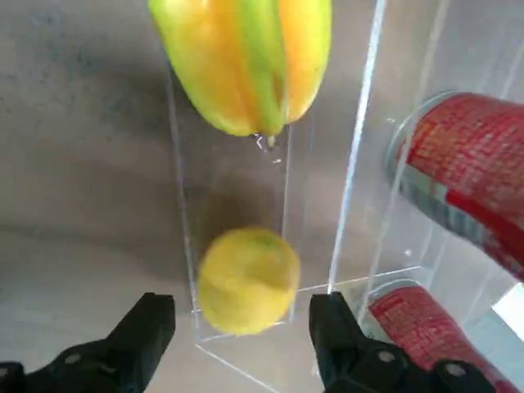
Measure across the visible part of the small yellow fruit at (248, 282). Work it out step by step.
Actual size ≈ 6.8 cm
Edges: (248, 228), (248, 334)
Size in the image = 334 − 228 = 106 px
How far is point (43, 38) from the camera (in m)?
0.147
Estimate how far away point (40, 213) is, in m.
0.185
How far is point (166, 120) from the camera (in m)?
0.180
